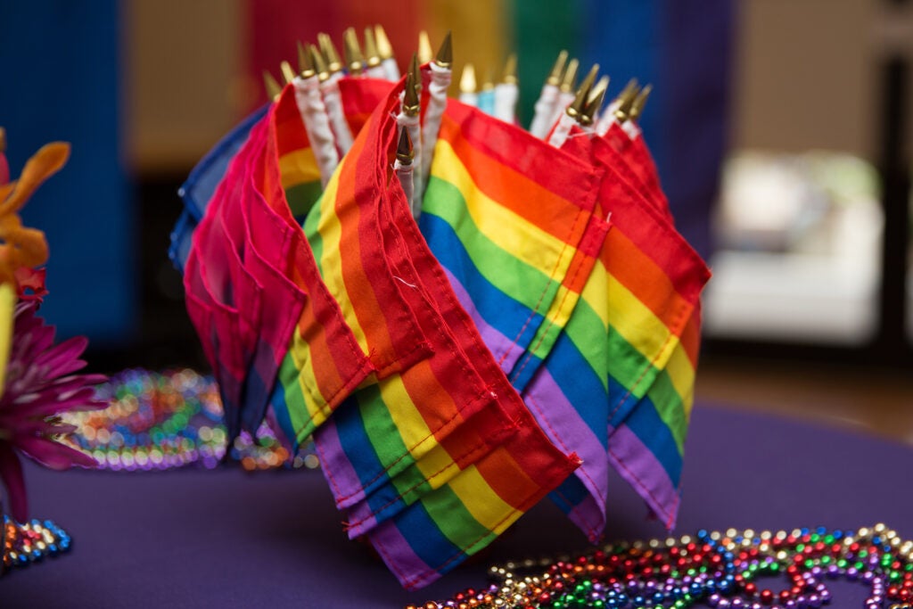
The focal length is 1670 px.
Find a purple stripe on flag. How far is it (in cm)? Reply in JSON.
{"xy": [555, 422], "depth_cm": 75.2}
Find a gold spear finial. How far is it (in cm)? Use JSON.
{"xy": [582, 94], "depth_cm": 77.9}
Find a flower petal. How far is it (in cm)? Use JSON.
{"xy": [53, 453], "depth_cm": 66.0}
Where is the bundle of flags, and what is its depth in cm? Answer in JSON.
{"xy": [445, 298], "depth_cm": 73.7}
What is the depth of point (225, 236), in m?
0.799
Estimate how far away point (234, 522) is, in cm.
85.9
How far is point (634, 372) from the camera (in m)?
0.782
